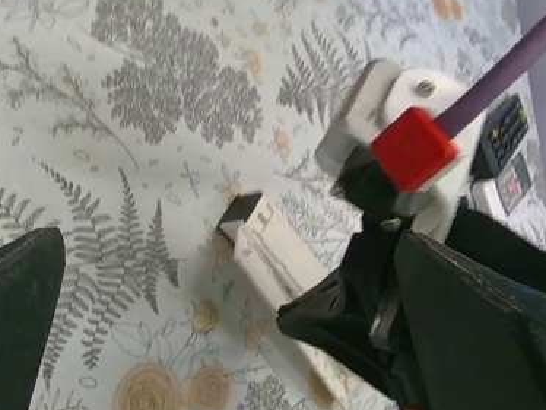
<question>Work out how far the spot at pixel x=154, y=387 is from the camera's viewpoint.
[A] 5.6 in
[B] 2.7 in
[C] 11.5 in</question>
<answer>C</answer>
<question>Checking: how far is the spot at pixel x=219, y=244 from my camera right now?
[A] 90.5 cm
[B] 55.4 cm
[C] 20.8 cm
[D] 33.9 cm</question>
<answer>D</answer>
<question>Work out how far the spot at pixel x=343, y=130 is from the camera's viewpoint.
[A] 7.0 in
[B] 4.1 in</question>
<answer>A</answer>
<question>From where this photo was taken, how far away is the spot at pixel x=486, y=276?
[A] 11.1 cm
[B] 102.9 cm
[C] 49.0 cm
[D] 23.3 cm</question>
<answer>A</answer>
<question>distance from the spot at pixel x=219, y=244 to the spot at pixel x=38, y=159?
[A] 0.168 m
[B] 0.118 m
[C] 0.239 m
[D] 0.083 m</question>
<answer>B</answer>
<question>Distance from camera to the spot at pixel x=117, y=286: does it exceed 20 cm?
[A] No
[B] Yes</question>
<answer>B</answer>
